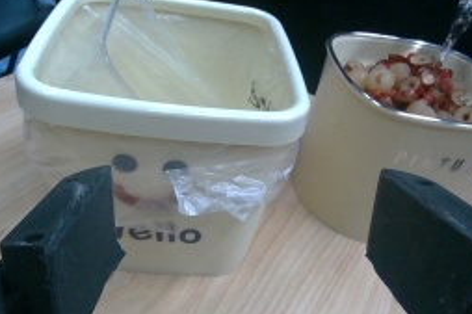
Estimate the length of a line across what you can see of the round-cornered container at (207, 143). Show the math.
Actual size ≈ 14.3 cm
Edges: (27, 113), (295, 155)
Apparent size = sqrt((295 - 27)^2 + (155 - 113)^2) = 271 px
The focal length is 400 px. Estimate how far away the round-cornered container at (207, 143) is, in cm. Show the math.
Depth = focal length * actual size / apparent size = 400 * 14.3 / 271 = 21.1 cm
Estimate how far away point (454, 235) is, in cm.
7.4
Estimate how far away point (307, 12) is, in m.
1.232
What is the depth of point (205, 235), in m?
0.265
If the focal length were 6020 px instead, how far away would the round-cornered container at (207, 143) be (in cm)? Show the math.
Depth = focal length * actual size / apparent size = 6020 * 14.3 / 271 = 317.7 cm
